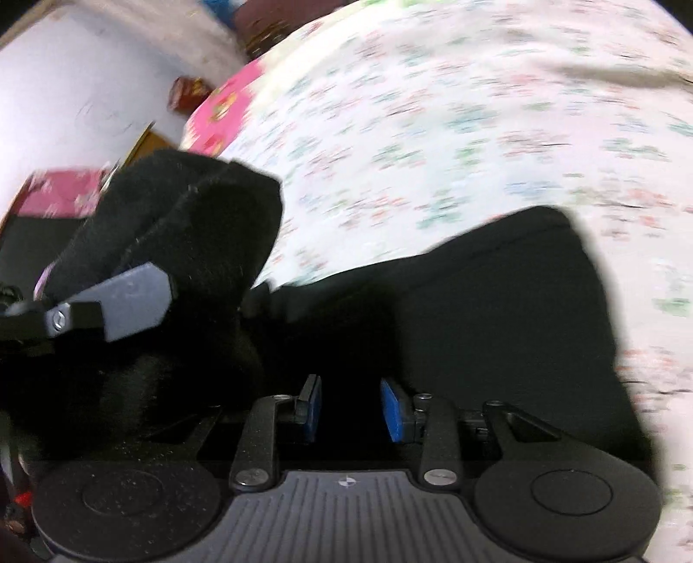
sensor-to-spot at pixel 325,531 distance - 4 centimetres
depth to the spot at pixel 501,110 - 23 centimetres
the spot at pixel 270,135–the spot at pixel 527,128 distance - 39 centimetres
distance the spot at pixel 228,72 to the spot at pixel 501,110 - 199 centimetres
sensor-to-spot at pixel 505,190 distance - 21 centimetres
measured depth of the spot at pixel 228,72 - 149 centimetres
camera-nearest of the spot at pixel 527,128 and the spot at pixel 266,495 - the spot at pixel 266,495
